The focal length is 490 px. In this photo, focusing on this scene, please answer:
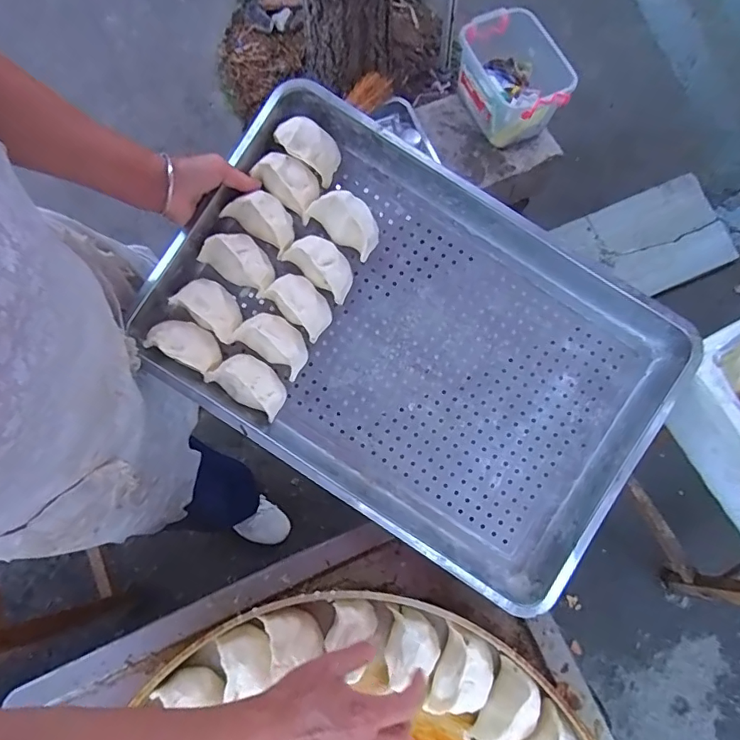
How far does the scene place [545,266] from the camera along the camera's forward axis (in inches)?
23.71

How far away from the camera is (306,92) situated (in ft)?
1.915

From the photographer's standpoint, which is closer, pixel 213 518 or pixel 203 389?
pixel 203 389

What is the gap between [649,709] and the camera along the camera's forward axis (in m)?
1.099

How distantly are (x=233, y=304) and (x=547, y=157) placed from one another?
106.2cm

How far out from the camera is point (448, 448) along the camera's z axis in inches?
24.01

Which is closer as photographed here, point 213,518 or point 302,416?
point 302,416

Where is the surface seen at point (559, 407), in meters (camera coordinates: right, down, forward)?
(0.237, 0.047, 0.612)

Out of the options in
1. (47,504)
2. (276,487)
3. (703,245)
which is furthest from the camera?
(703,245)

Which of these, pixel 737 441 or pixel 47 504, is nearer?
pixel 47 504

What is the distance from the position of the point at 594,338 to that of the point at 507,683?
0.400 metres

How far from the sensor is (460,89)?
1.269 metres

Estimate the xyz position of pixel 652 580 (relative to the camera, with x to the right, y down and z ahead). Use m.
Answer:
(0.685, 0.511, 1.188)

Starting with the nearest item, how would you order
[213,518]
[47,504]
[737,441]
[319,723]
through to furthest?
[319,723], [47,504], [737,441], [213,518]

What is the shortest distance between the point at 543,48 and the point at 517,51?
0.080 meters

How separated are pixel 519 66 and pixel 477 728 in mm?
1371

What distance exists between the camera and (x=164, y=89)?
4.636 feet

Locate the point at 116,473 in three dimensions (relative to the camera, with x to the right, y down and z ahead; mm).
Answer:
(-279, 114, 539)

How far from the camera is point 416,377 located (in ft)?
2.032

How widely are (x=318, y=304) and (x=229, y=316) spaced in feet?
0.351

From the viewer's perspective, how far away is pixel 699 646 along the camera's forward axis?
1.123 meters

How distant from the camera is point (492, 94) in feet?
3.790

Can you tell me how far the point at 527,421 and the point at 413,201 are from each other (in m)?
0.313
